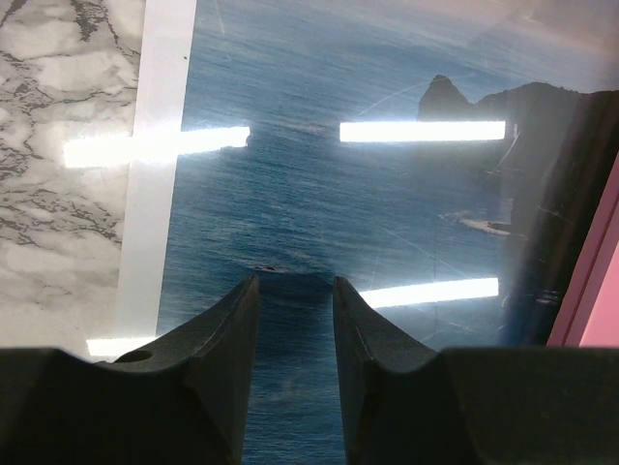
distance point (210,201) and point (201,252)
In m, please.
0.02m.
What distance separates point (408,57) from the camera?
1: 0.08m 2: 0.25m 3: 0.05m 4: 0.14m
4
What is the depth value of point (32,249)?
1: 0.28m 2: 0.14m
2
Work out how far point (32,249) is from point (468,172).
1: 0.17m 2: 0.10m 3: 0.56m 4: 0.31m
1
How far away from the viewer does point (468,172) sit?
1: 0.15m 2: 0.23m
1
Estimate depth: point (201,252).
1: 0.55m 2: 0.36m 3: 0.15m 4: 0.23m
3
What's the camera depth reading for point (219,186)?
1: 0.53m 2: 0.15m 3: 0.23m 4: 0.35m
2
